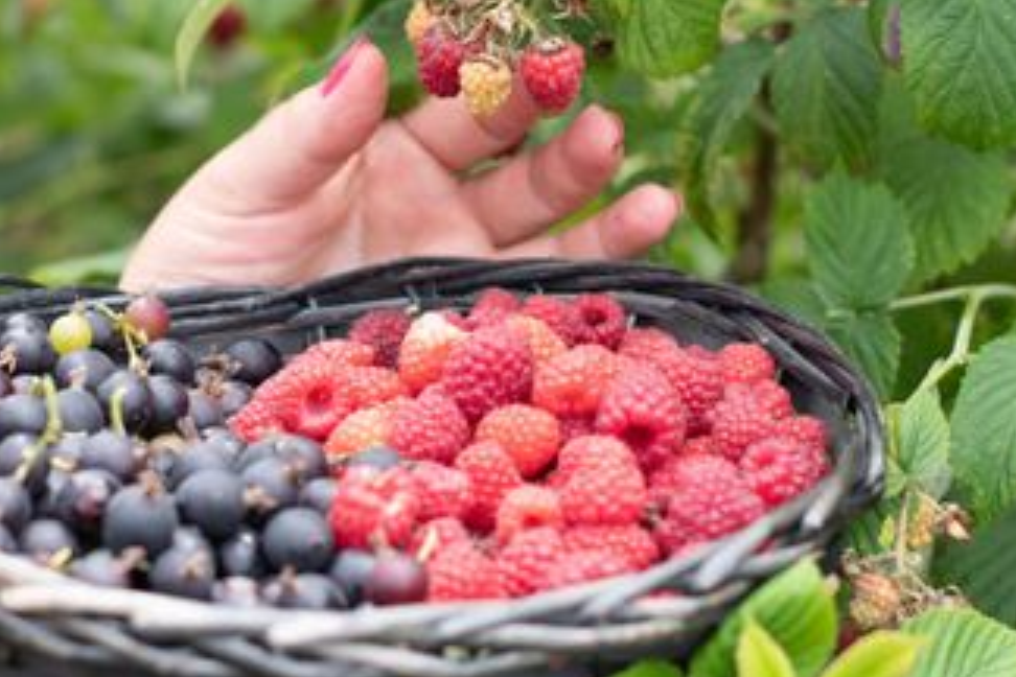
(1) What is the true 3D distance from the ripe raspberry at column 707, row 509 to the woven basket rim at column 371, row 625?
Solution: 9.9 cm
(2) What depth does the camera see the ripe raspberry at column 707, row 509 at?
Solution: 80.4 cm
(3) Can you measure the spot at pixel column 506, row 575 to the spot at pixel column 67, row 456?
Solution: 11.2 cm
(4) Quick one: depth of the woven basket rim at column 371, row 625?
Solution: 74.7 cm
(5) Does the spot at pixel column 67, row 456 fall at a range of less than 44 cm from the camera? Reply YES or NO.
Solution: NO
